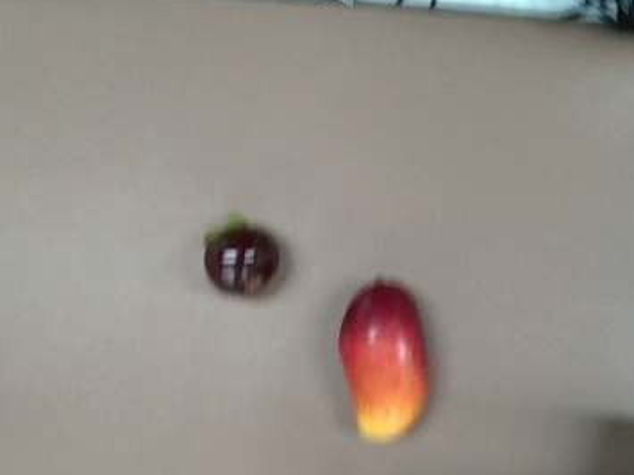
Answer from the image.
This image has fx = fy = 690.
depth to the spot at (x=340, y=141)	59 cm
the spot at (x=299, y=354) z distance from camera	57 cm
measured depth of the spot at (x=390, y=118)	59 cm
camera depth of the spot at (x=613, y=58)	58 cm
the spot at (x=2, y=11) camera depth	64 cm
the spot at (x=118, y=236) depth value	60 cm
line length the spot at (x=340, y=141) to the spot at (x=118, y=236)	21 cm
